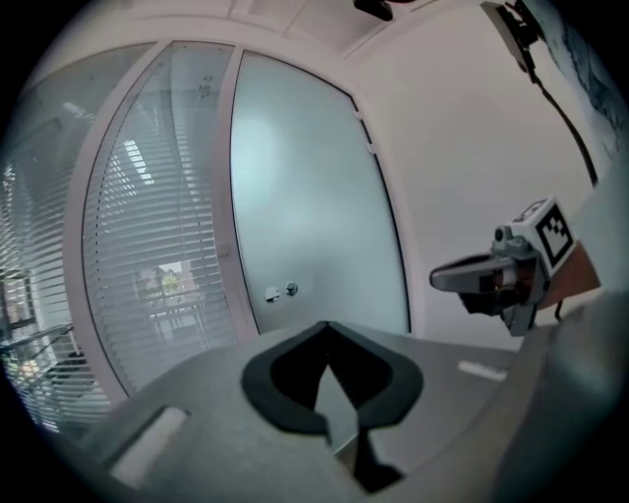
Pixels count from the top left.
> Along the viewing direction, how far away is point column 228, row 169? Report lengths in inches.
About 13.0 inches from the camera.
> Depth of point column 432, row 155 from the viewer? Report lengths in inches.
Close to 29.2 inches.
> Depth estimate for point column 423, row 173, please. Report lengths in inches.
I'd say 32.4 inches.
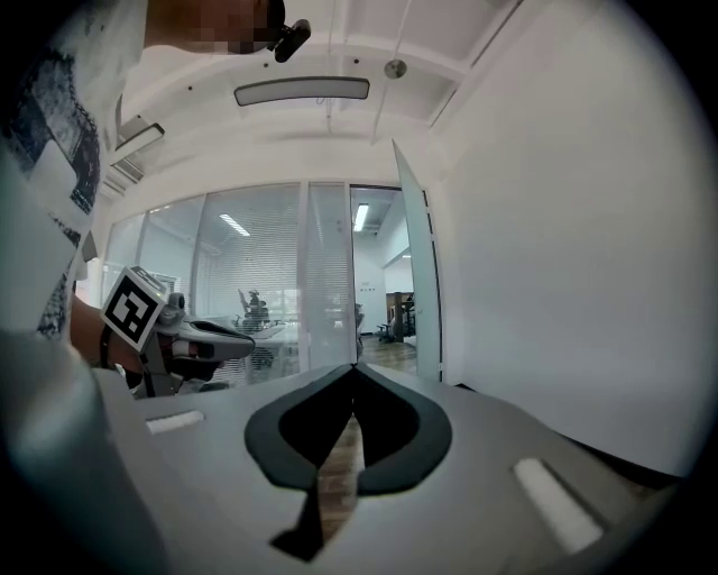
> Along the viewing direction, how far away is point column 338, row 149? Report lengths in inches.
About 61.1 inches from the camera.
> Depth of point column 307, row 247 from the viewer? Report lengths in inches.
Close to 55.4 inches.
> Depth estimate for point column 502, row 225, please. Report lengths in inches.
I'd say 41.1 inches.
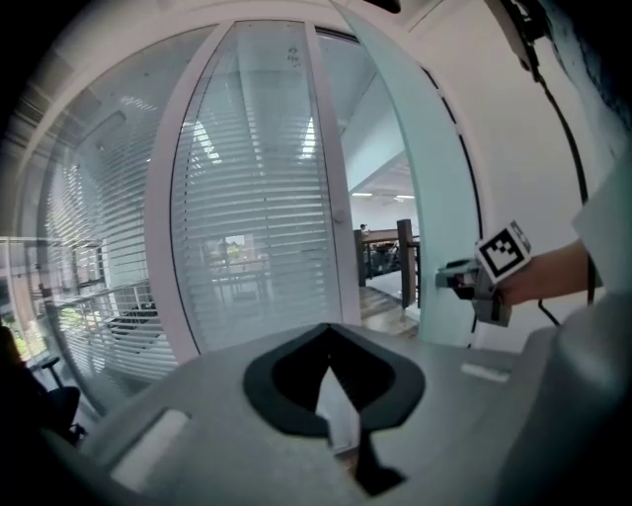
> Along the viewing direction, how far away is point column 231, row 298? Report lengths in inches.
About 11.1 inches from the camera.
> Depth of point column 184, row 228 from the viewer? Report lengths in inches.
Close to 9.7 inches.
> Depth estimate for point column 213, row 340, please. Report lengths in inches.
I'd say 10.5 inches.
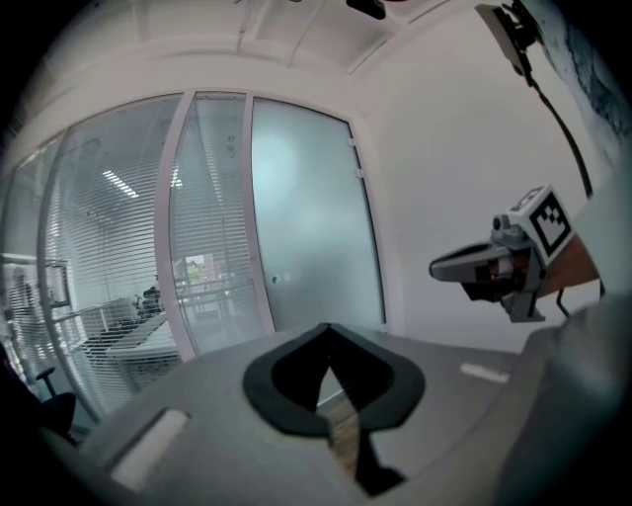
> Along the viewing direction, how far away is point column 362, row 244? Report lengths in inches.
About 40.8 inches from the camera.
> Depth of point column 295, row 257 from the viewer? Report lengths in inches.
Close to 31.2 inches.
> Depth estimate for point column 389, row 192, please. Report lengths in inches.
I'd say 46.3 inches.
